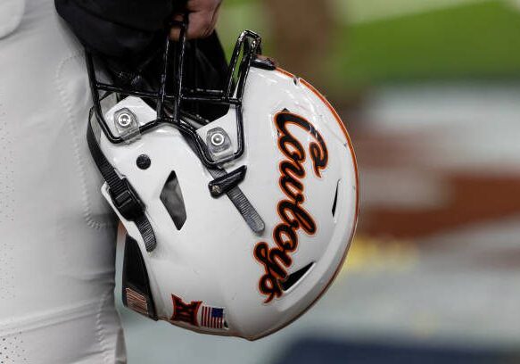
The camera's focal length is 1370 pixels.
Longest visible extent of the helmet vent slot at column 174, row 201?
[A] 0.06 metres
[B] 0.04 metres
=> [A] 0.06 metres
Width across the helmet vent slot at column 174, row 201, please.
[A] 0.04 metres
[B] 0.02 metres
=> [B] 0.02 metres
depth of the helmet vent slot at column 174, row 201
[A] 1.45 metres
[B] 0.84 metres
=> [A] 1.45 metres
